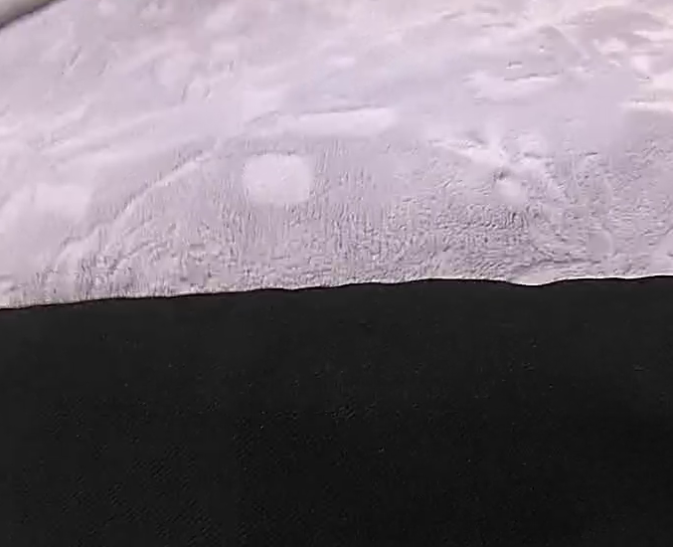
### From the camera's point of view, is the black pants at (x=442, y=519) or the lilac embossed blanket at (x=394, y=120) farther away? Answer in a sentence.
Depth comparison of the lilac embossed blanket at (x=394, y=120) and the black pants at (x=442, y=519): the farther is the lilac embossed blanket.

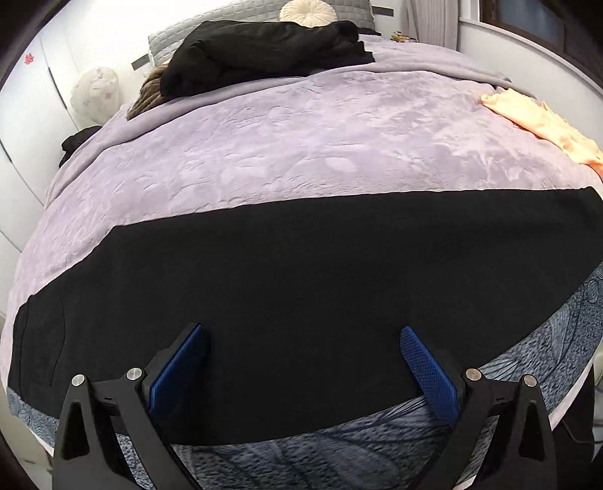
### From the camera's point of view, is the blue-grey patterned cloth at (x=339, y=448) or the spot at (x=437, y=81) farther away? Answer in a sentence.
Depth comparison of the spot at (x=437, y=81) and the blue-grey patterned cloth at (x=339, y=448): the farther is the spot at (x=437, y=81).

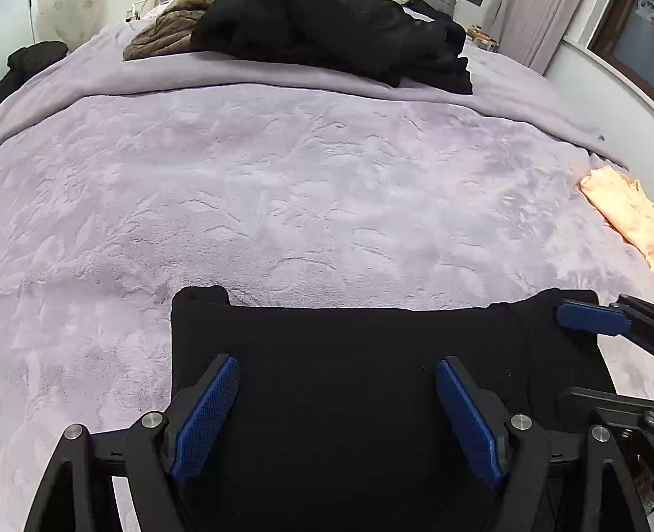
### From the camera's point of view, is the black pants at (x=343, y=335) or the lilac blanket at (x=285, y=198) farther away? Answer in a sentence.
Depth comparison of the lilac blanket at (x=285, y=198) and the black pants at (x=343, y=335): the farther is the lilac blanket.

